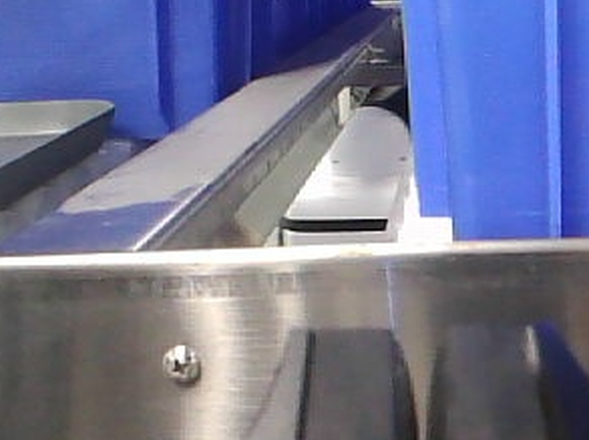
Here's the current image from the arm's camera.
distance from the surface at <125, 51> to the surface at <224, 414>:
29.3 cm.
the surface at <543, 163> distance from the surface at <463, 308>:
4.1 cm.
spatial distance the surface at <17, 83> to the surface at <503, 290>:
33.9 cm.
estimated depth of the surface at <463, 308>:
24.3 cm.
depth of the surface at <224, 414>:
24.6 cm.
